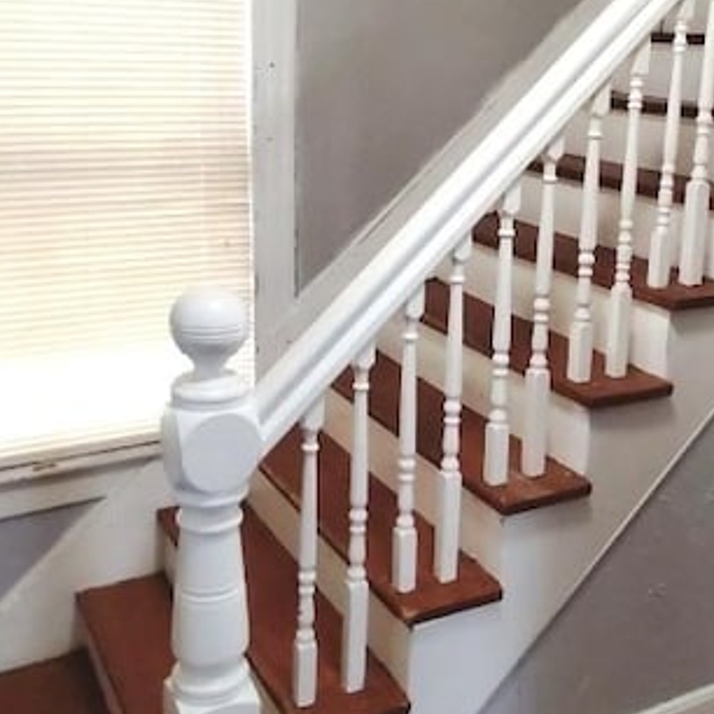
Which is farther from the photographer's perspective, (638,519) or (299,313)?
(299,313)

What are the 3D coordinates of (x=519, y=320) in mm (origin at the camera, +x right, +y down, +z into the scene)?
(376, -86, 2107)

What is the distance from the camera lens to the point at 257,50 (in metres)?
2.16

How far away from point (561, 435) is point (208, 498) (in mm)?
698

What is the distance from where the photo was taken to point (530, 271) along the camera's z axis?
208 cm

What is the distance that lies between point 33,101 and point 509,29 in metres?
1.21

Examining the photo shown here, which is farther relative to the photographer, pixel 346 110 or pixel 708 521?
pixel 346 110

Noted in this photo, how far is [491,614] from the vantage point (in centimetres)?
169

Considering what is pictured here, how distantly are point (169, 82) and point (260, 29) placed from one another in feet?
0.81

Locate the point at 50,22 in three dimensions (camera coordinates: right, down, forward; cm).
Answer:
(-65, -72, 200)

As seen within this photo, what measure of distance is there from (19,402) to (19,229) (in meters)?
0.39

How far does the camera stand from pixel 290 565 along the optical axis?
2.08 metres

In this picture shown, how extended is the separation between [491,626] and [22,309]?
1.23 m

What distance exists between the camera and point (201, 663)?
4.90 ft

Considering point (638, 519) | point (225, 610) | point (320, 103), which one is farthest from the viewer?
point (320, 103)

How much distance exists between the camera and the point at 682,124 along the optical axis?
6.80 ft

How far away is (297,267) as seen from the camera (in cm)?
236

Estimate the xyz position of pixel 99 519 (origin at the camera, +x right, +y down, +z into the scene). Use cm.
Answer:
(-60, 37, 234)

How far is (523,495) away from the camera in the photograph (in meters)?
1.64

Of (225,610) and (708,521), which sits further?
(708,521)

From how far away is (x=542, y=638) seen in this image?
5.86ft

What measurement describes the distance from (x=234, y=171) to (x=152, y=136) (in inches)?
8.2

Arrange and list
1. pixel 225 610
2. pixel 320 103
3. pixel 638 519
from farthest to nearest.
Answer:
pixel 320 103 > pixel 638 519 > pixel 225 610
